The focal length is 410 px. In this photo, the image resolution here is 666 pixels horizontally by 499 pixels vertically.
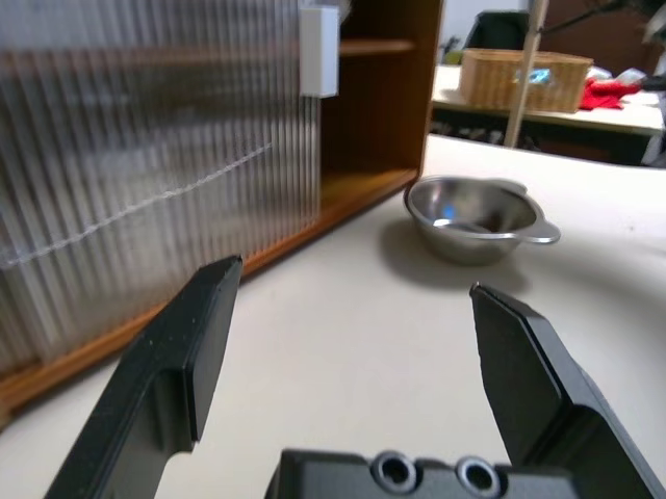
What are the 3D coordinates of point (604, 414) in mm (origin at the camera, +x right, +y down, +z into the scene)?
(45, 27, 67)

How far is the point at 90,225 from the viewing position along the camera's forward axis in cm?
20.6

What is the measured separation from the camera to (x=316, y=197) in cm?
34.4

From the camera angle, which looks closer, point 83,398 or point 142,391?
point 142,391

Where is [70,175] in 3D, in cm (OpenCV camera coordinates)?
(-12.4, -3.6, 19.2)

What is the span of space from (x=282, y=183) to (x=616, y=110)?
1064 mm

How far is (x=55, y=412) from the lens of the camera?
0.202m

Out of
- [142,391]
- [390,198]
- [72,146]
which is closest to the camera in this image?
[142,391]

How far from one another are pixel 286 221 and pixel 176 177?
0.347ft

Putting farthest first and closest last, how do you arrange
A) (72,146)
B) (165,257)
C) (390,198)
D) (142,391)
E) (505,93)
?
(505,93) → (390,198) → (165,257) → (72,146) → (142,391)

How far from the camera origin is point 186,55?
22.1cm

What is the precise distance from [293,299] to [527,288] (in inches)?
7.08

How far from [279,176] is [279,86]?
2.41 inches

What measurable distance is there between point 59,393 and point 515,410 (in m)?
0.226

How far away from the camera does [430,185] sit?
0.392m

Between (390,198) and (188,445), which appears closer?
(188,445)

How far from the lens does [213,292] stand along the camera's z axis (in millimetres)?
85

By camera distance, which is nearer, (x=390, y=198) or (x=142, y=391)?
(x=142, y=391)

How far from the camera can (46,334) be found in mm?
202

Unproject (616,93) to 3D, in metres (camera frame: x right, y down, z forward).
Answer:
(0.717, -0.403, 1.023)

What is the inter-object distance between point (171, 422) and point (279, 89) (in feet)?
0.814

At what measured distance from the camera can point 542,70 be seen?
890 mm

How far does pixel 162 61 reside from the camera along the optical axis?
8.33 inches
